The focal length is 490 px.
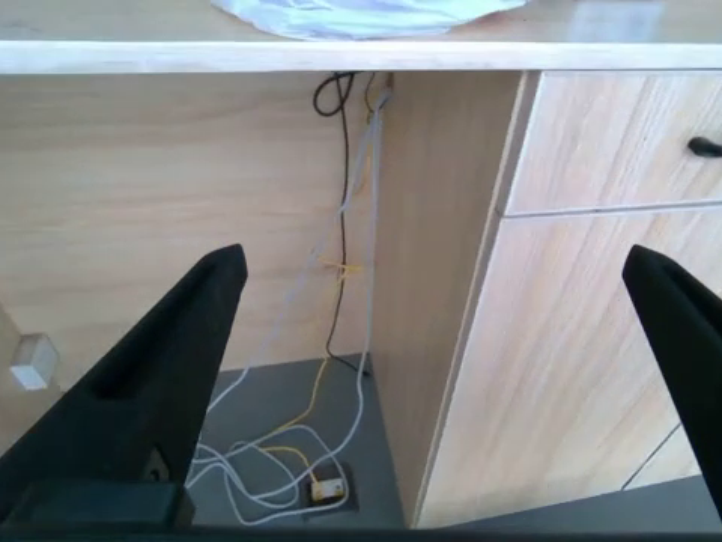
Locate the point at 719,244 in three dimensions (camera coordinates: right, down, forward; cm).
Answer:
(36.2, -2.7, 48.0)

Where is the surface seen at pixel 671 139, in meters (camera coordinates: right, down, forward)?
(0.249, -0.106, 0.385)

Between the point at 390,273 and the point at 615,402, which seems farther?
the point at 390,273

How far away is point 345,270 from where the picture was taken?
105.2 centimetres

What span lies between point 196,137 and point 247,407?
614 millimetres

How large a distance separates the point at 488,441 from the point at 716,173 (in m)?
0.46

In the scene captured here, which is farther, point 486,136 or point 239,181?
point 239,181

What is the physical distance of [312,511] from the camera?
1016 mm

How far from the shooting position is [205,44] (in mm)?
299

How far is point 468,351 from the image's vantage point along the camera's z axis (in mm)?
549

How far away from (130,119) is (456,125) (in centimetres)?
55.2

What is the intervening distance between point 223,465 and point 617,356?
824 millimetres

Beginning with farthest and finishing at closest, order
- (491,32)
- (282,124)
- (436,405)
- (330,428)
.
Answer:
1. (330,428)
2. (282,124)
3. (436,405)
4. (491,32)

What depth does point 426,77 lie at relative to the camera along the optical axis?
592 millimetres

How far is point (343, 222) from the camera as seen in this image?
38.15 inches

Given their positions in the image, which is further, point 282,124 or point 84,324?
point 84,324

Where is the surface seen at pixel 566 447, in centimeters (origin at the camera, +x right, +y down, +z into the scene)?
(32.6, 28.1, 77.3)

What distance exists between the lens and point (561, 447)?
771 mm

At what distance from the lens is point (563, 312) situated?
0.52 meters

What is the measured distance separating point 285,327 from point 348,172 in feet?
1.41

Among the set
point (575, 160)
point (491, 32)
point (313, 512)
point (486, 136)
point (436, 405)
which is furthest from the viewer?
point (313, 512)

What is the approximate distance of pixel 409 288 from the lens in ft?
2.49

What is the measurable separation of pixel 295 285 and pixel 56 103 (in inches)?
20.28
